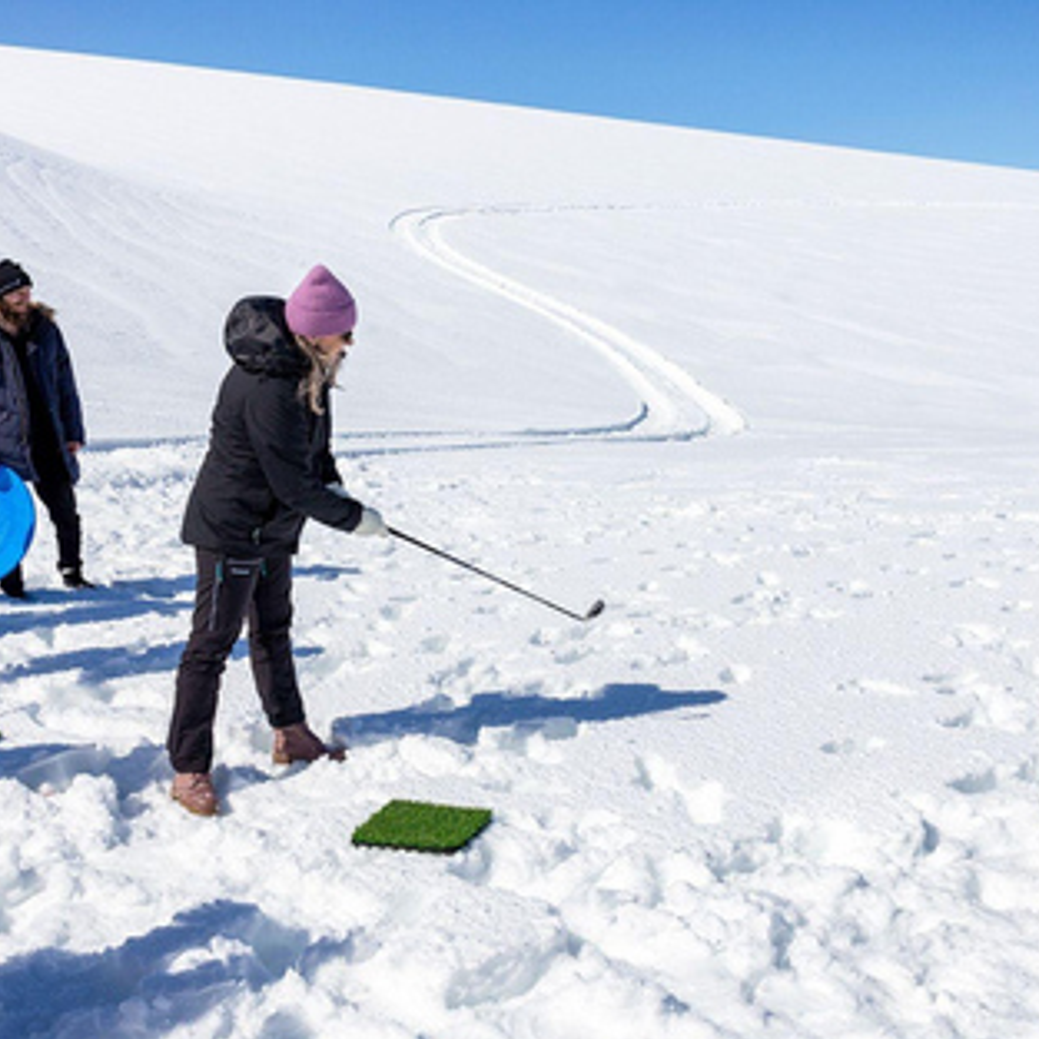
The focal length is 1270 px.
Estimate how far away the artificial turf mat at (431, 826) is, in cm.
340.4
